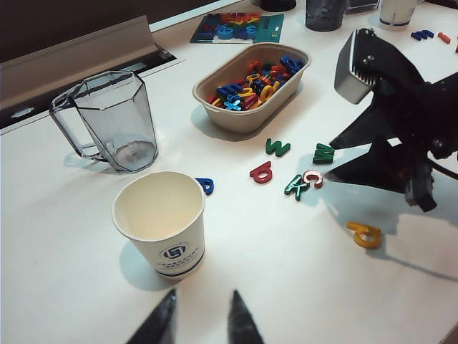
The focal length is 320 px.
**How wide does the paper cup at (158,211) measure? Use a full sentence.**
Edge to edge, the paper cup at (158,211) spans 3 in.

